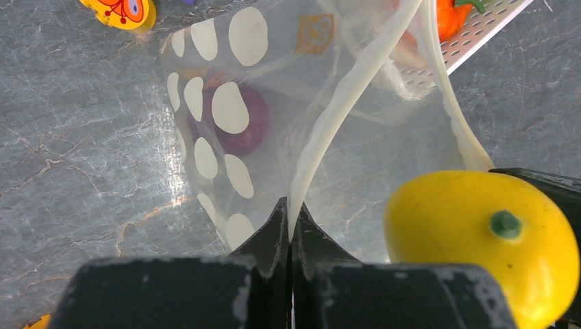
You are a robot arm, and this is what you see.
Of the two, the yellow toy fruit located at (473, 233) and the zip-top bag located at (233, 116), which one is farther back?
the zip-top bag

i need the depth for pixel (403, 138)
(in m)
0.373m

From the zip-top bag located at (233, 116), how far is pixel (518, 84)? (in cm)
38.2cm

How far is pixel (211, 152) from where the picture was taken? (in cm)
29.7cm

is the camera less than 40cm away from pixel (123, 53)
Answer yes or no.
yes

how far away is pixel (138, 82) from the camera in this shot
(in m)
0.284m

